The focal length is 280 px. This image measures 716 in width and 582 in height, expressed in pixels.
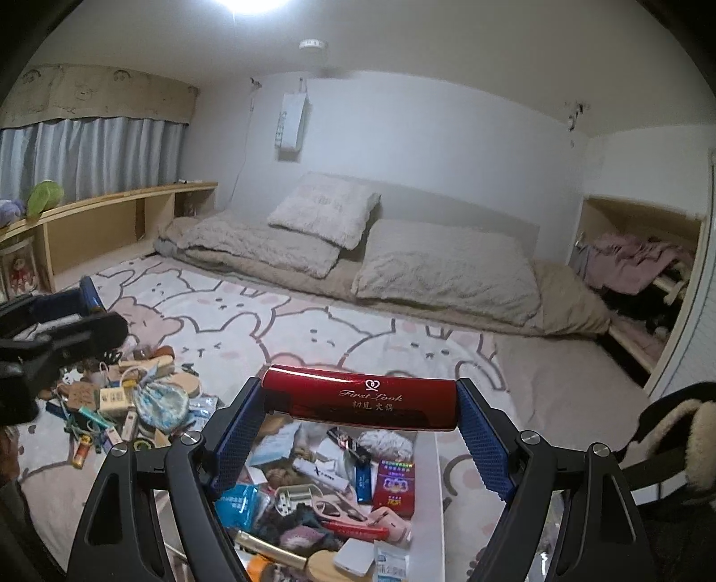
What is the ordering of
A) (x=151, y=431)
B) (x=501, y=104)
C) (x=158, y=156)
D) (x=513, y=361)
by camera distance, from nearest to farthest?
(x=151, y=431), (x=513, y=361), (x=501, y=104), (x=158, y=156)

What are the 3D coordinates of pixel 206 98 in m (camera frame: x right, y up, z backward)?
(-0.909, 1.240, -1.086)

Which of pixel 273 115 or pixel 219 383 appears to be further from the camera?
pixel 273 115

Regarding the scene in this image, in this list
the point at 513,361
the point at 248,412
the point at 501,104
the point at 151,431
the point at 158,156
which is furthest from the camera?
the point at 158,156

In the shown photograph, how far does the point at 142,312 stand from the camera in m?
0.635

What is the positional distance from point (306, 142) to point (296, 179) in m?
0.197

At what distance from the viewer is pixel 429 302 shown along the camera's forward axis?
35.09 inches

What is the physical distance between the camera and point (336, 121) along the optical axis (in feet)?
3.574

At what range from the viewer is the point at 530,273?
35.61 inches

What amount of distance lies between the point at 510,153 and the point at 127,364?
1.572 meters

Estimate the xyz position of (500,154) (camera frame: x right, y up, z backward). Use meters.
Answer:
(0.649, 0.713, -1.021)

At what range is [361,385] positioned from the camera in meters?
0.104

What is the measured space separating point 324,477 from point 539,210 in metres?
1.390

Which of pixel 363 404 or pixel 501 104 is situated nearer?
pixel 363 404

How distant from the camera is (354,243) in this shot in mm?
1046

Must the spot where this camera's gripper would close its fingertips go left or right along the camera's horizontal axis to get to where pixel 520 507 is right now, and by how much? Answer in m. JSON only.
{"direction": "right", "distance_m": 0.036}

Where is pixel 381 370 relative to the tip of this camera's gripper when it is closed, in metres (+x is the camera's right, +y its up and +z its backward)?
(0.045, -0.104, -0.482)

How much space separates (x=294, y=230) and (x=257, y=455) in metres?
0.907

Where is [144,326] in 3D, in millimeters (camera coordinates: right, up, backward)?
(-589, -50, -582)

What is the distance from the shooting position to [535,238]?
3.748 feet

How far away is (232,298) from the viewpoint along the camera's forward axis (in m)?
0.817

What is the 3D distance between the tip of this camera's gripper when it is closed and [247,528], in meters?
0.255

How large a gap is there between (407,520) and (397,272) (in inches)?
29.40

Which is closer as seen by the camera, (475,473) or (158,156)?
(475,473)

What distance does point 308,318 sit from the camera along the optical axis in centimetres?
77.4

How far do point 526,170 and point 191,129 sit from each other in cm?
186.6

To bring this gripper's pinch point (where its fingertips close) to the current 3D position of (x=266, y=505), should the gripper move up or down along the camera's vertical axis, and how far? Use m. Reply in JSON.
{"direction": "down", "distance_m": 0.196}
